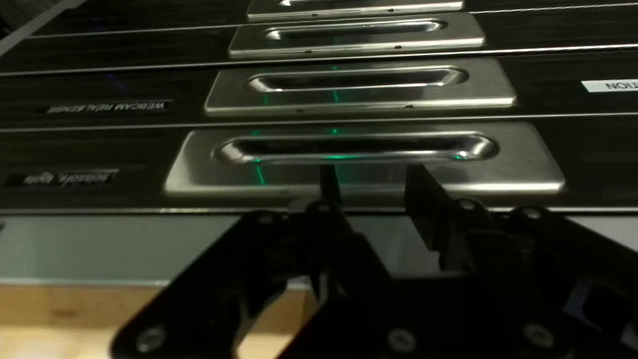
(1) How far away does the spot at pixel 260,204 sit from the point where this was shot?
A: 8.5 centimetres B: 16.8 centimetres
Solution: B
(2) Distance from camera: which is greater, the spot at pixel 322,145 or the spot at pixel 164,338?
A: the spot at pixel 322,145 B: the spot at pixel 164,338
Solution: A
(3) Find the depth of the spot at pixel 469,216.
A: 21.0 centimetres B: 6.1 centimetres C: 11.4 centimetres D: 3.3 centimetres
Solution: C
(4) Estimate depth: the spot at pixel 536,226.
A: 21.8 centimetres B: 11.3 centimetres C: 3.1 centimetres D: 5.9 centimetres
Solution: B
